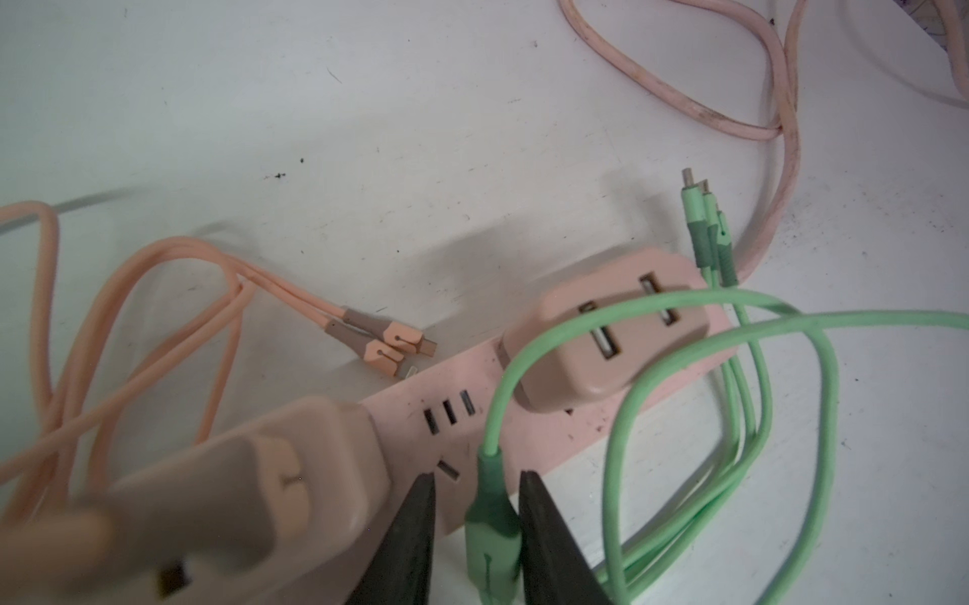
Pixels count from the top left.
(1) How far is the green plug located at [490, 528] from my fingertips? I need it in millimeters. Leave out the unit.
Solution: 11
